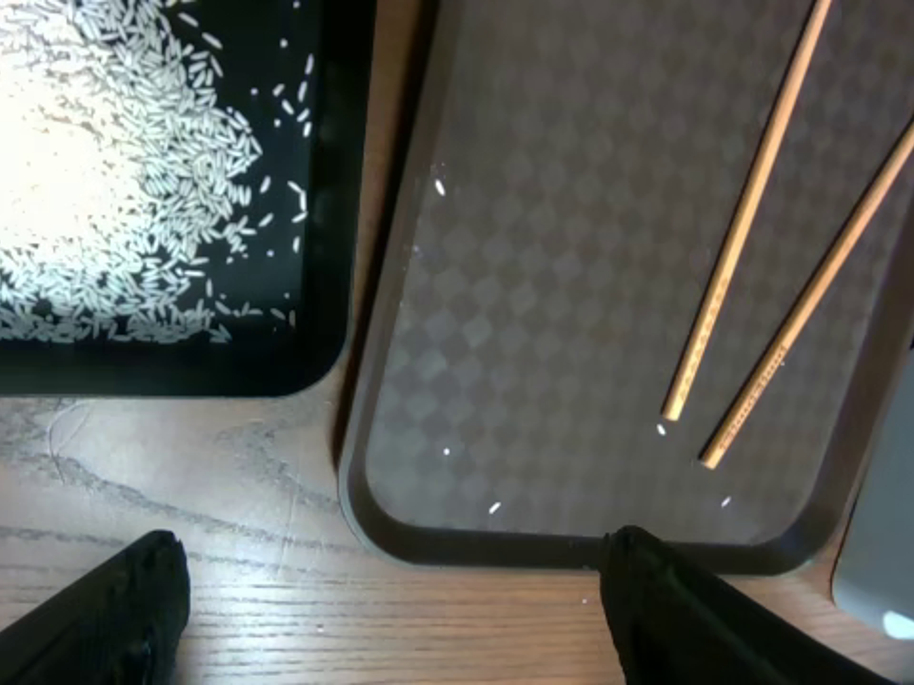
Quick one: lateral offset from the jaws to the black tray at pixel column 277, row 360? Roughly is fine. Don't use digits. left: four centimetres
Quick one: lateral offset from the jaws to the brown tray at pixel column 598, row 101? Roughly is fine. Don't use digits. right: nine centimetres
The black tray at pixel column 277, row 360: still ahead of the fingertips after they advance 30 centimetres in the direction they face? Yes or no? no
